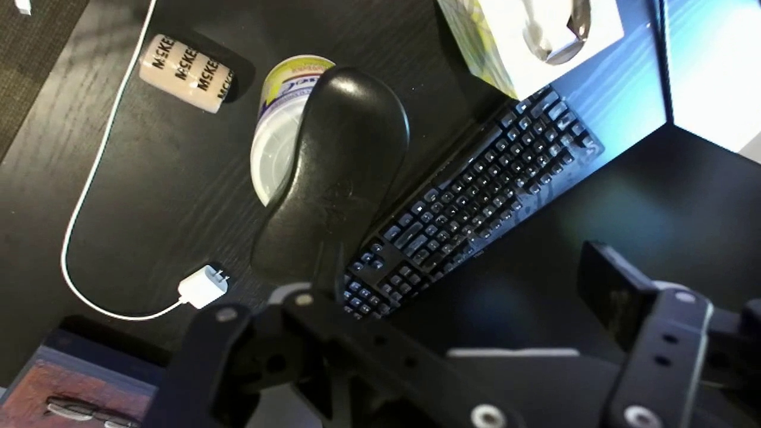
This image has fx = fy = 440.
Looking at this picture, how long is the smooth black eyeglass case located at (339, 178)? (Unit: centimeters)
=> 15.6 centimeters.
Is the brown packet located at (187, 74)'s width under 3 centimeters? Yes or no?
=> No.
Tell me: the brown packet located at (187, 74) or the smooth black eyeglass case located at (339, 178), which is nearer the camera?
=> The nearer one is the smooth black eyeglass case.
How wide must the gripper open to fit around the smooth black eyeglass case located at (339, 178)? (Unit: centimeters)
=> Approximately 6.3 centimeters.
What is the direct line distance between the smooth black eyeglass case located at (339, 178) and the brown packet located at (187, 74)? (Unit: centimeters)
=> Approximately 24.7 centimeters.
